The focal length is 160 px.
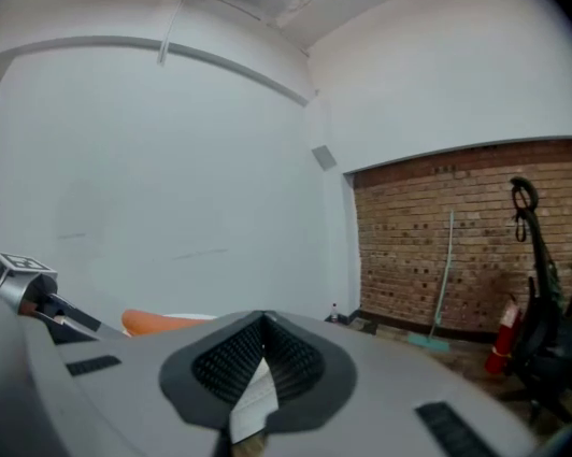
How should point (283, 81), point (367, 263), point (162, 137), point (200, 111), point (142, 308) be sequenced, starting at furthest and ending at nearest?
point (367, 263) > point (283, 81) > point (200, 111) > point (162, 137) > point (142, 308)

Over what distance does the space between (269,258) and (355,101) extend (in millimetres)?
1484

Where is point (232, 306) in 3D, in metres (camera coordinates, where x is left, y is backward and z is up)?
(0.275, -0.780, -0.419)

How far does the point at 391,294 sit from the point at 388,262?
0.939 feet

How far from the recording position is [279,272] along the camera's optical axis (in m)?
1.019

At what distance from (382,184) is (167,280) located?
64.48 inches

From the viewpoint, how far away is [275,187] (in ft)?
3.390

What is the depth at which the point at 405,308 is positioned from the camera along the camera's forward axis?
118.7 cm

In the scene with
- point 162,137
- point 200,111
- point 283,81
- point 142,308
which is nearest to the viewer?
point 142,308

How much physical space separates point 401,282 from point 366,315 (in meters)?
0.498

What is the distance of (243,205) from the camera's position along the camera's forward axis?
0.864 meters

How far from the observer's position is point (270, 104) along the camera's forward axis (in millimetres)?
1043

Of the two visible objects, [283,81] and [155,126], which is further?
[283,81]

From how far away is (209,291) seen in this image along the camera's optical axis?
2.307ft

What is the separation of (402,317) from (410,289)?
0.277m

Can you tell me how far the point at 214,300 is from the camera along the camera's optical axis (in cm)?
71.8

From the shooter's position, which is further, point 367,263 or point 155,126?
point 367,263

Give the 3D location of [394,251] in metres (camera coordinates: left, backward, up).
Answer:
(-0.922, -1.271, -0.189)

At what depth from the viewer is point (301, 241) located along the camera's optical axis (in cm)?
118.4

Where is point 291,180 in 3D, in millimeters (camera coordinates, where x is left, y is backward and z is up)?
(-46, -1144, 347)

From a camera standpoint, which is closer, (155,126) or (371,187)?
(155,126)

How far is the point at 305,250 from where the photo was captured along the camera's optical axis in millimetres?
1216

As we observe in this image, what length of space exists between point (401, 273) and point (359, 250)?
42.8cm
